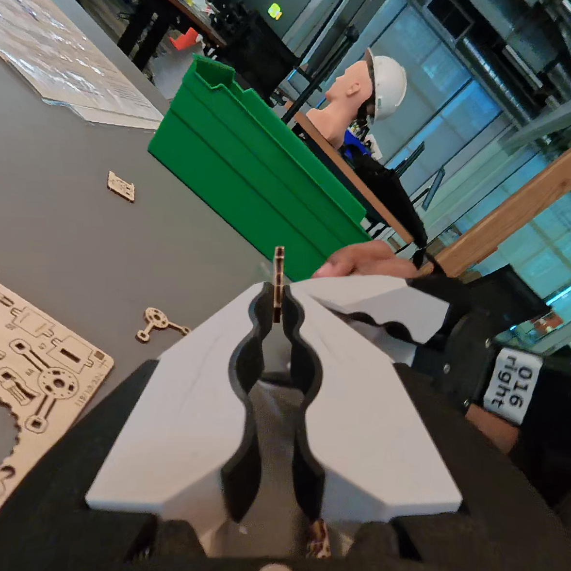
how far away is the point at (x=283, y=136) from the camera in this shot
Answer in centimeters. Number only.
59.2
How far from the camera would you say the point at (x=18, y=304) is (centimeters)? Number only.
17.6
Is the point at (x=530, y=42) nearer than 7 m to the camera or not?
yes
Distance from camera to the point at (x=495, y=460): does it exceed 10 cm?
no
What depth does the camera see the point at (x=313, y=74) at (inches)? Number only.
47.9
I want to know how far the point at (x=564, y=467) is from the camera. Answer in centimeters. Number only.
28.2
